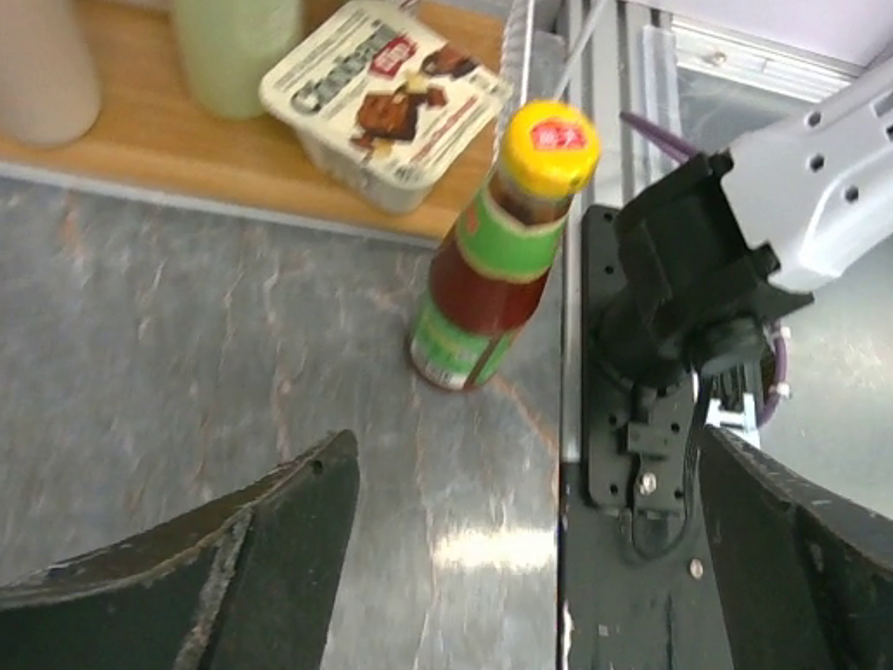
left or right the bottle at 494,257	left
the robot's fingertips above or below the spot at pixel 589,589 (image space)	above
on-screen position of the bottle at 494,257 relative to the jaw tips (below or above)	above
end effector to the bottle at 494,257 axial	0.119 m
